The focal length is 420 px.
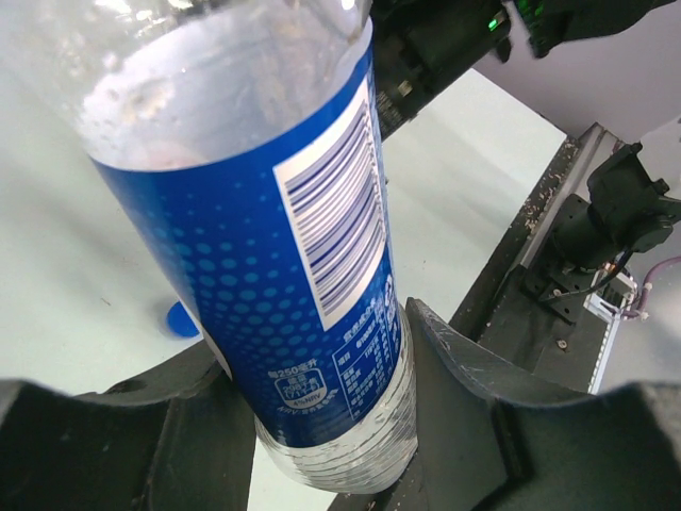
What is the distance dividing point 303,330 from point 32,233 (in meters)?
0.372

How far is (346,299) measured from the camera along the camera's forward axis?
0.081 metres

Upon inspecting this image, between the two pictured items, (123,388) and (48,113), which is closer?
(123,388)

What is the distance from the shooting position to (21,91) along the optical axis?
415 millimetres

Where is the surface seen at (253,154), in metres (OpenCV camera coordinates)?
(-0.012, -0.014, 0.056)

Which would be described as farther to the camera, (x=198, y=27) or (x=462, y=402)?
(x=462, y=402)

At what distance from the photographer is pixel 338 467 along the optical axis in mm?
119

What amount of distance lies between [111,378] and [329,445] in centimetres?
26.6

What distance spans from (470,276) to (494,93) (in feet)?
1.166

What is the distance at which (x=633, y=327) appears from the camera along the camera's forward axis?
477 millimetres

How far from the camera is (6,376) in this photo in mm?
293

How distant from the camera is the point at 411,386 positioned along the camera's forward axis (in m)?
0.122

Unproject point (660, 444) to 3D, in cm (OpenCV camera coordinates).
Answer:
(2.7, 1.6, 3.5)

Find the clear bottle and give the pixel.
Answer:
(267, 213)

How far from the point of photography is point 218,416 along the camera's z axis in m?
0.089

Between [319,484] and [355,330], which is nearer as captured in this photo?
[355,330]

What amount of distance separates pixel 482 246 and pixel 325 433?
0.414m

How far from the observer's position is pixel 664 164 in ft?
1.190
